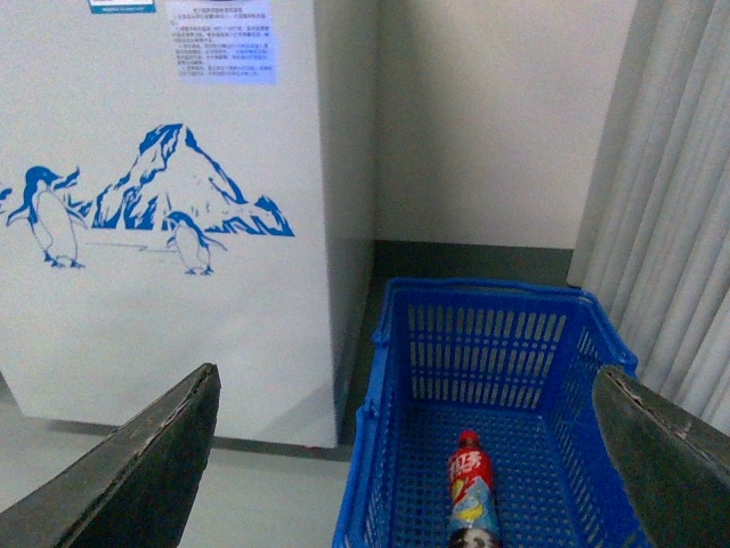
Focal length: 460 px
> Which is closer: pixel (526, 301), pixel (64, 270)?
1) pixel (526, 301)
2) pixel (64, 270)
2
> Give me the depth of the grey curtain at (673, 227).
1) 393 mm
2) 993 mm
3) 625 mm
3
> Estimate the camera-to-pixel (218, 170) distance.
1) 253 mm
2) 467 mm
2
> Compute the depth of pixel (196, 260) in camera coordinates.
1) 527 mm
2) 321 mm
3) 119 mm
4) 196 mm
1
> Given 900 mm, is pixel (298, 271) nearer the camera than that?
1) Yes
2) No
1
